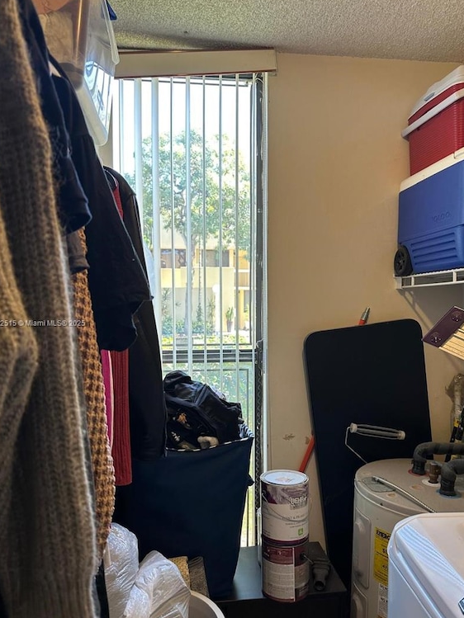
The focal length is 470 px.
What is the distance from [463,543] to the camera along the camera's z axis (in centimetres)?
90

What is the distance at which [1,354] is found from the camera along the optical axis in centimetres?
35

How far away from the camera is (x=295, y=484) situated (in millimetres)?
1448

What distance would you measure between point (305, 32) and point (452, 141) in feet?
2.08

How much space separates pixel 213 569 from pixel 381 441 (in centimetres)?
79

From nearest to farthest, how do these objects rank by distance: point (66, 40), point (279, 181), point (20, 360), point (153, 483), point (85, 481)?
point (20, 360) < point (85, 481) < point (66, 40) < point (153, 483) < point (279, 181)

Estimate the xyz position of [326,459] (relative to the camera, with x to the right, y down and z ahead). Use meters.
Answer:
(0.36, 0.58, 1.78)

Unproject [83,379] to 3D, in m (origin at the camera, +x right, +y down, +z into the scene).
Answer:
(-0.20, 0.09, 0.63)

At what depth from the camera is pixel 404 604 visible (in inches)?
36.6

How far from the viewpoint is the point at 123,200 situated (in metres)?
1.14

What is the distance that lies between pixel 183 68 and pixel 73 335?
1.54 metres

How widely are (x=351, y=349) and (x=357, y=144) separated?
2.65ft

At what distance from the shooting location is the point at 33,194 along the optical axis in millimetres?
414

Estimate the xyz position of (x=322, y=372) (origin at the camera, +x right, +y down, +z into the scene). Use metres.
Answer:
(0.35, 0.24, 1.79)

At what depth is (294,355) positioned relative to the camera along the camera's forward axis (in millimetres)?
1829

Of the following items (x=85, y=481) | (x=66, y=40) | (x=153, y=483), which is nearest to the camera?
(x=85, y=481)

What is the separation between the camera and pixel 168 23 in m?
1.62

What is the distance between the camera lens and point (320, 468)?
178cm

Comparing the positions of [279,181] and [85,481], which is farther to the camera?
[279,181]

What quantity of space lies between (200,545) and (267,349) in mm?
725

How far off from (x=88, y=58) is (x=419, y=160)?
1.32 metres

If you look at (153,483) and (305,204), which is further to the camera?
(305,204)
